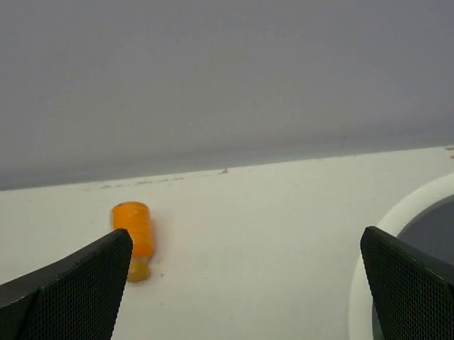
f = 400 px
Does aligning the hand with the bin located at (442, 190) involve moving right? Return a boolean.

True

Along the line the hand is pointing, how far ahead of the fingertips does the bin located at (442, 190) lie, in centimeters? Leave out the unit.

9.8

